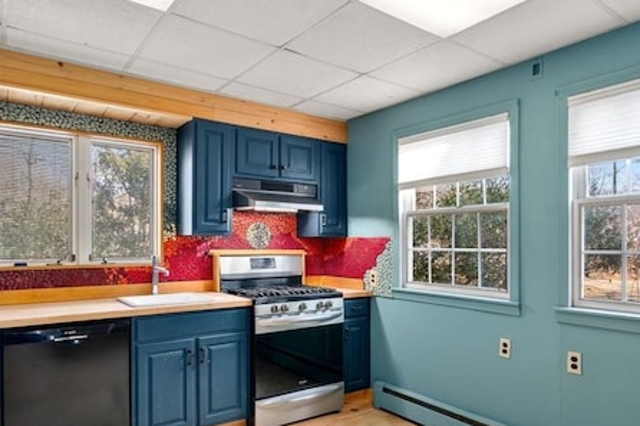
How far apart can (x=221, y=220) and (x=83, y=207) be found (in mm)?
981

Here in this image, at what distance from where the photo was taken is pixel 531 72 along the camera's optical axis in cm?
281

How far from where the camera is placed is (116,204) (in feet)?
10.9

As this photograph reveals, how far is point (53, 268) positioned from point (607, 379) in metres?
3.48

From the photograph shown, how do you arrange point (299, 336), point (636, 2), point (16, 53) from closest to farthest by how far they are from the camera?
point (636, 2) → point (16, 53) → point (299, 336)

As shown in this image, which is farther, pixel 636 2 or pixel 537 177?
pixel 537 177

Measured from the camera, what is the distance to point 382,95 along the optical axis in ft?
11.6

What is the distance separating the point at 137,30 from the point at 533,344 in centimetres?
293

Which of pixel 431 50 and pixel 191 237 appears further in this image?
pixel 191 237

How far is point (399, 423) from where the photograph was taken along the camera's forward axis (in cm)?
325

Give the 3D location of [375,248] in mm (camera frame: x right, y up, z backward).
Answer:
(485, -325, -3886)

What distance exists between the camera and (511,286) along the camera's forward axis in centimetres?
282

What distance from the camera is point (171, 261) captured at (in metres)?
3.52

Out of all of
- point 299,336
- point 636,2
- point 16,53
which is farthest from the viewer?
point 299,336

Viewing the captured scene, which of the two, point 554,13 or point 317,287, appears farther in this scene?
point 317,287

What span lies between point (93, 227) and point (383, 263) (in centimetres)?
230

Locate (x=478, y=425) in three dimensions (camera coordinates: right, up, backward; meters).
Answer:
(1.06, -1.42, -2.87)

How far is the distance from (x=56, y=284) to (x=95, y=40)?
1624 mm

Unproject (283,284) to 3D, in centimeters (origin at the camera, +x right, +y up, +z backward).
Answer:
(-34, -66, -399)

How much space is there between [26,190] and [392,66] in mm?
2584

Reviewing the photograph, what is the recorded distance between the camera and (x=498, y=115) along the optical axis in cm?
299

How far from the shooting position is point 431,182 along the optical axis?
345cm

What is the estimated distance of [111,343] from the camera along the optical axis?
8.58 ft
